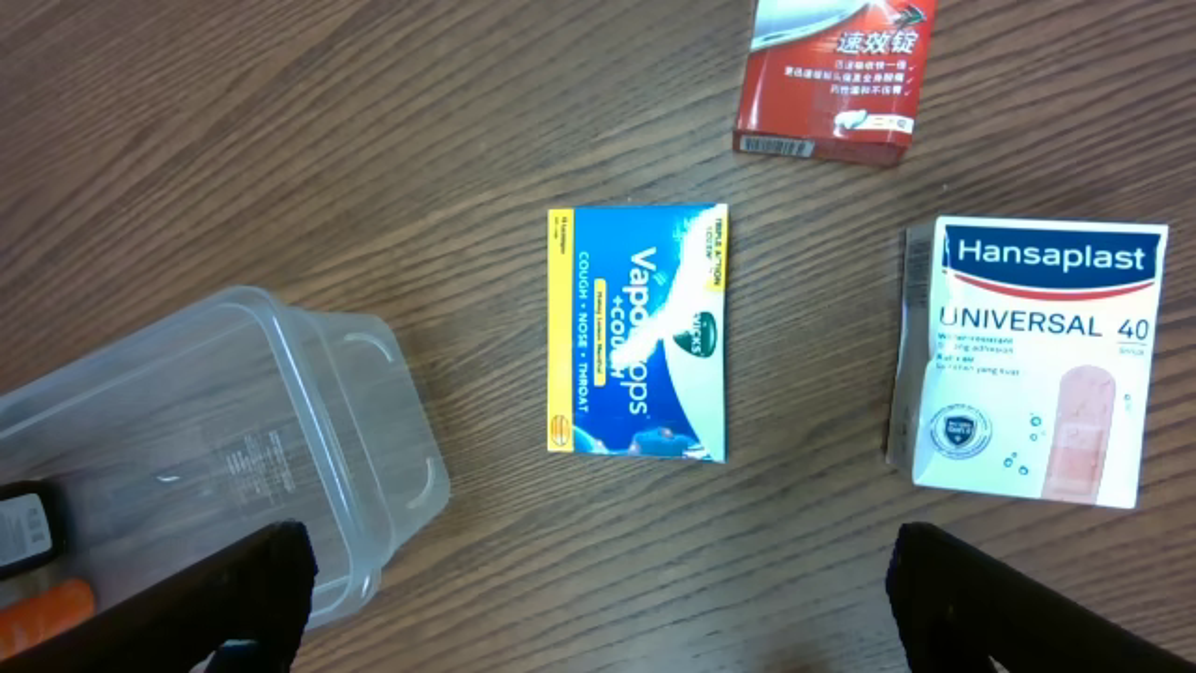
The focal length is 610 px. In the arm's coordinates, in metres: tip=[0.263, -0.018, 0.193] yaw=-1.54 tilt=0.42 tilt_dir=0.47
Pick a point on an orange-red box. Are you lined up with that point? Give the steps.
Orange-red box: at (836, 62)
Where the gripper would land: (669, 394)
Error right in the picture ≈ 0.066 m
Error up in the picture ≈ 0.138 m
Picture right, in the arm's axes = (cos(yaw), sin(yaw)) = (cos(-1.54), sin(-1.54)) = (0.031, -1.000)
Picture up, in the arm's axes = (-sin(yaw), cos(yaw)) = (1.000, 0.031)
Move = error right × picture right + error up × picture up = 0.066 × (0.031, -1.000) + 0.138 × (1.000, 0.031) = (0.140, -0.062) m
New position = tip + move = (0.263, -0.018) + (0.140, -0.062) = (0.403, -0.080) m
Distance to move = √(0.140² + (-0.062)²) = 0.153 m
Lined up (within 0.02 m)? 0.153 ≥ 0.02, so no
